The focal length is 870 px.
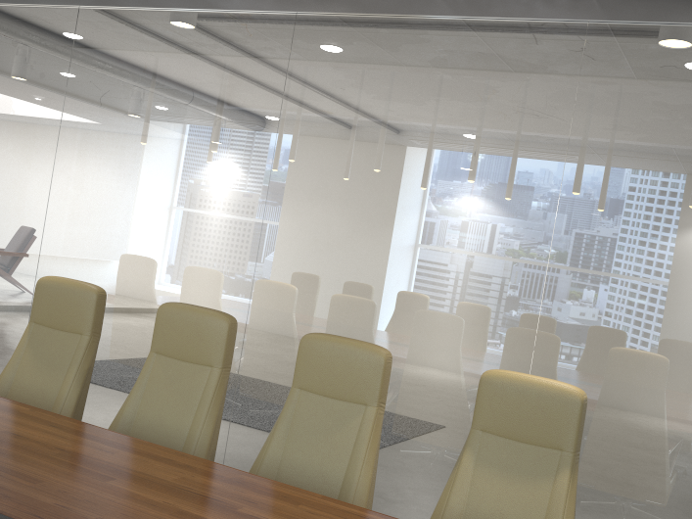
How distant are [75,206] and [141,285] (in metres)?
0.91

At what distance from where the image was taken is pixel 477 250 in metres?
5.34

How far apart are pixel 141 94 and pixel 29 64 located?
121 cm

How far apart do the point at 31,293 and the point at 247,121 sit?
2326 millimetres

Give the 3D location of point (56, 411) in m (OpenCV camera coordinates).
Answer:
(-1.41, 0.74, 4.23)

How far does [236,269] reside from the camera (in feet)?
20.0

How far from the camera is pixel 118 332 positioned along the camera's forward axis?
6.50 meters

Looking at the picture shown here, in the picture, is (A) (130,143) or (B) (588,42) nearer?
(B) (588,42)

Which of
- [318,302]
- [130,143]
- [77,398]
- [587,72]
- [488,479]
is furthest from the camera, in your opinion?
[130,143]

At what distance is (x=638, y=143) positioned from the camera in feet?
16.3

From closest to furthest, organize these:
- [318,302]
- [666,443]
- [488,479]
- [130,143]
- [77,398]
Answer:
1. [488,479]
2. [77,398]
3. [666,443]
4. [318,302]
5. [130,143]

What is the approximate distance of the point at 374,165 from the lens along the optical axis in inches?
223

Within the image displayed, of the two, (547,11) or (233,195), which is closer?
(547,11)

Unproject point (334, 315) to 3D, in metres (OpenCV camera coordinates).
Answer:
(-0.08, 0.37, 5.73)

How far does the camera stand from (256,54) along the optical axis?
612cm

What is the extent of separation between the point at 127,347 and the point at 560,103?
3546 mm

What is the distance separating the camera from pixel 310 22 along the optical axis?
5953 millimetres

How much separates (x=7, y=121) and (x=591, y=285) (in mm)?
4883

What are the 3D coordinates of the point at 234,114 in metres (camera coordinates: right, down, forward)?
(-0.79, -1.03, 6.18)

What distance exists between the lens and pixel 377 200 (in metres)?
5.65

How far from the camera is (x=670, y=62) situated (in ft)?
16.1

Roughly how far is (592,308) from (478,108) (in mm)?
1416

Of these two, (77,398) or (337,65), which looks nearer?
(77,398)
